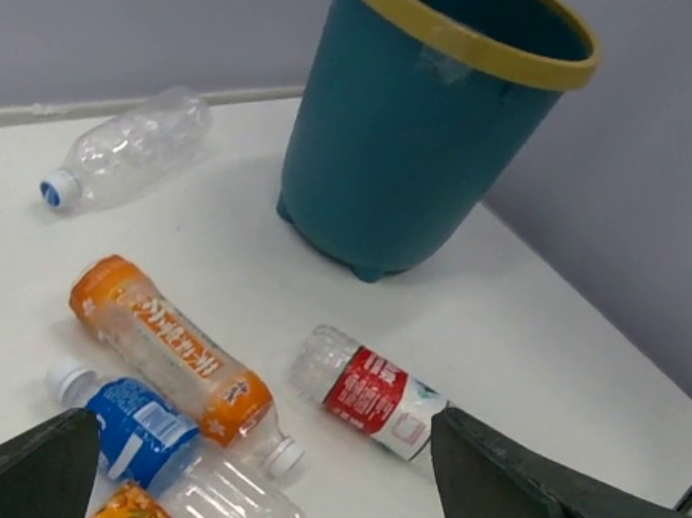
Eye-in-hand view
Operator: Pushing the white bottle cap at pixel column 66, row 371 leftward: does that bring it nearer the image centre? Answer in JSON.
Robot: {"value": "no"}
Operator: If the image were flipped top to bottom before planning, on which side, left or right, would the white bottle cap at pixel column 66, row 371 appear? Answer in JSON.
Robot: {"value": "left"}
